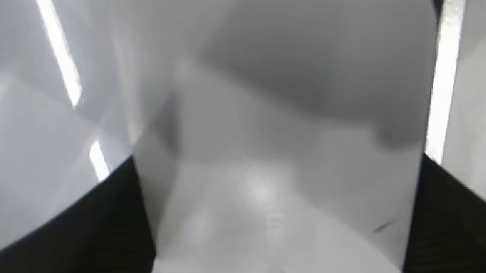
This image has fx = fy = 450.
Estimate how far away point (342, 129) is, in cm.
9.1
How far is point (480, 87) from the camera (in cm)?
12.8
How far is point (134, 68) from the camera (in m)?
0.091
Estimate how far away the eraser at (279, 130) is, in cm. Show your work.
Real size ~ 5.7 cm
Endpoints: (148, 130), (424, 130)
Size in the image = 424 - 148 = 276 px
Depth = focal length * real size / size in the image = 450 * 5.7 / 276 = 9.3 cm
